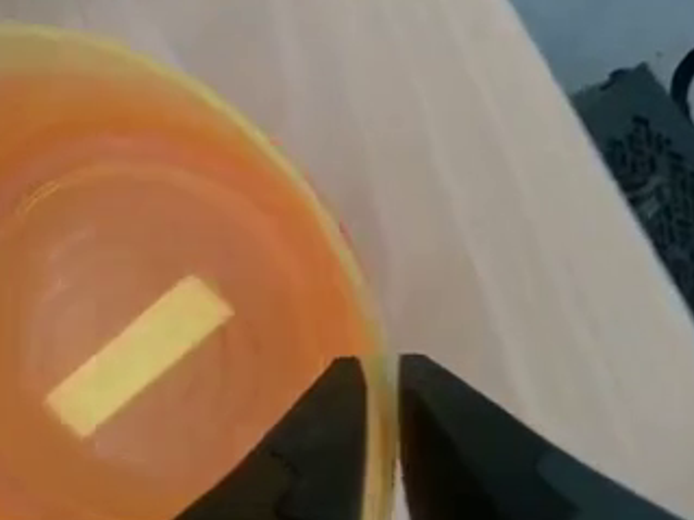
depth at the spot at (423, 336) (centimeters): 18.5
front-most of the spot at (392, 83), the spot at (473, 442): spot at (473, 442)
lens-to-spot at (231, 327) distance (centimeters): 17.4
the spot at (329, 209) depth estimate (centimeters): 17.9
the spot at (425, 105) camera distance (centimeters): 18.4
